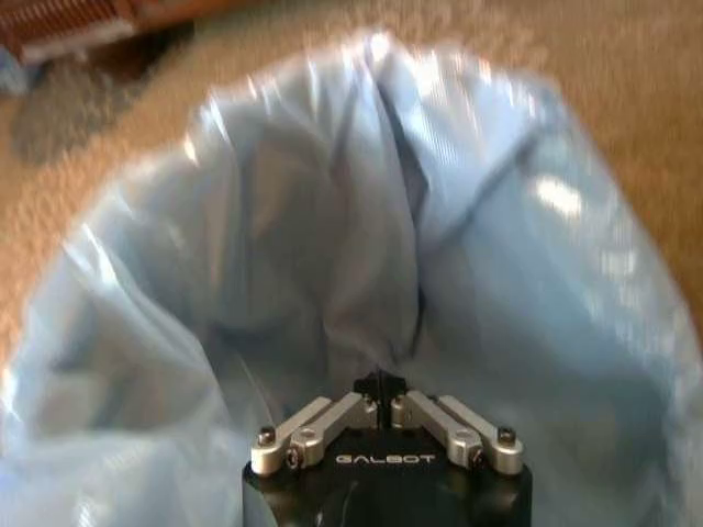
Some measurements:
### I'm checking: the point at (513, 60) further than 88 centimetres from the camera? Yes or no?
no

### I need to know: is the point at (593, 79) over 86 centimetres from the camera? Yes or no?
no

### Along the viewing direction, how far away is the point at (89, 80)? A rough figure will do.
75 centimetres

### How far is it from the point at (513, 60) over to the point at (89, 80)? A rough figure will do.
82 centimetres

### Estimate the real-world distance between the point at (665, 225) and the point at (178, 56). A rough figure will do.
80 centimetres

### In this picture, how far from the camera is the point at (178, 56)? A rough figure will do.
70 centimetres

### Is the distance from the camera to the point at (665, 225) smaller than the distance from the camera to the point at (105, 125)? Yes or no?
yes

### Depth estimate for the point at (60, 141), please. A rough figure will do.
69 centimetres

